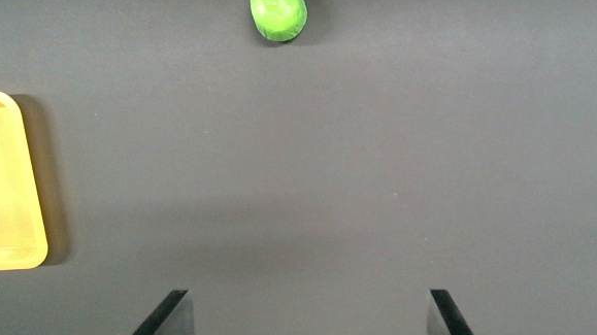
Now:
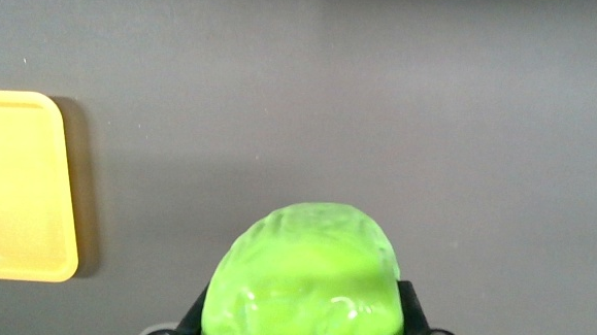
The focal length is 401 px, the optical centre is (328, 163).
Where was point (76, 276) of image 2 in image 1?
[46, 262]
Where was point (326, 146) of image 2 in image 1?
[267, 116]
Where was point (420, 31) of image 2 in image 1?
[338, 3]
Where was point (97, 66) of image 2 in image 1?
[50, 62]
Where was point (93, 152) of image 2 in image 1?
[53, 143]
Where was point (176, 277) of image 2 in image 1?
[143, 255]
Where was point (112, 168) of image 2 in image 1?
[73, 157]
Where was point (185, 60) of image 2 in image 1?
[130, 49]
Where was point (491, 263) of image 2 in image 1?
[430, 209]
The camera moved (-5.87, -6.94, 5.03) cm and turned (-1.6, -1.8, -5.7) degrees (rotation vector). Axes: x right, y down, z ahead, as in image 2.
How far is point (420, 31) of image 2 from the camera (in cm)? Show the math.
In image 1: (338, 3)
Lens distortion: small
Corrected for the turn = (338, 3) rotated by (1.6, 1.8, 5.7) degrees = (367, -8)
Shift in x = 367 - 420 = -53 px
Pixels from centre = 367 - 328 = 39 px
Depth = (focal length * move right - pixels from centre * move ahead) / shift = (401 * (-5.87) - 39 * 5.03) / (-53) = (-2353.87 - 196.17) / (-53) = -2550.04 / (-53) = 48.1 cm
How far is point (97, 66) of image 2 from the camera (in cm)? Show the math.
In image 1: (50, 62)
Lens distortion: small
Corrected for the turn = (50, 62) rotated by (1.6, 1.8, 5.7) degrees = (78, 26)
Shift in y = 26 - 66 = -40 px
Pixels from centre = 26 - 163 = -137 px
Depth = (focal length * move down - pixels from centre * move ahead) / shift = (401 * (-6.94) - (-137) * 5.03) / (-40) = (-2782.94 - (-689.11)) / (-40) = -2093.83 / (-40) = 52.3 cm
